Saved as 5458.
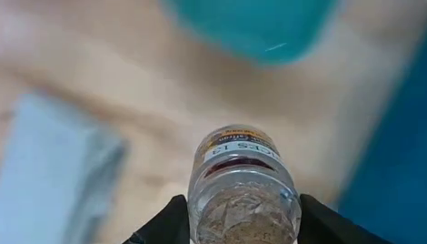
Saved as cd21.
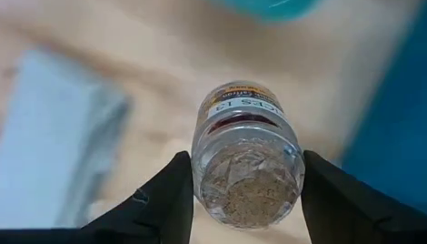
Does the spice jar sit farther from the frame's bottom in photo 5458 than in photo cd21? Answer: No
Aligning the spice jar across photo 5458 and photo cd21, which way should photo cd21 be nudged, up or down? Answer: Down
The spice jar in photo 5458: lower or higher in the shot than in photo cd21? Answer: Lower
